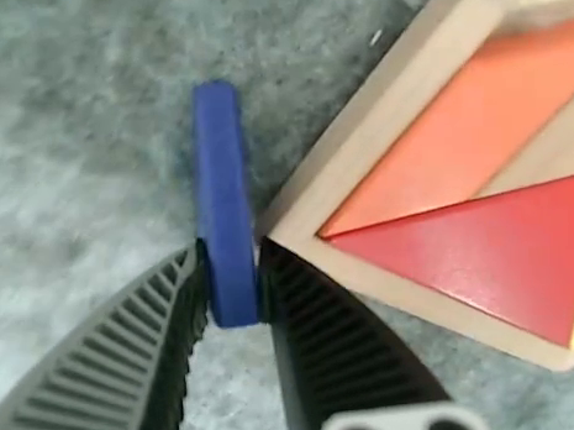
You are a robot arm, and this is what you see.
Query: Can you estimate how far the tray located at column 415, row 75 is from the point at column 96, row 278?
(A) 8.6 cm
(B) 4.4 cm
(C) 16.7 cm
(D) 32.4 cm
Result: (A)
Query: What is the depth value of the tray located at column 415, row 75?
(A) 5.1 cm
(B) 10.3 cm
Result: (B)
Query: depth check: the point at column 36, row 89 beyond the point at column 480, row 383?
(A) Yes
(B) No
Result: (B)
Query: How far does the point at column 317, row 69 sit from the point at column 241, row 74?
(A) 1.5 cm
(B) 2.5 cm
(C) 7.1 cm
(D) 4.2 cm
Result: (A)
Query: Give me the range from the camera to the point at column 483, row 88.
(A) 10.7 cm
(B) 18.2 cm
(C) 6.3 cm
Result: (A)
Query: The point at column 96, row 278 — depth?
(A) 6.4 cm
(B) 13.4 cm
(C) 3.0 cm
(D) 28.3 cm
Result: (B)
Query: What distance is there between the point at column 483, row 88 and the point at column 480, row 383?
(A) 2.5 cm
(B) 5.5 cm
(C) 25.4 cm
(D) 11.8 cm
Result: (D)
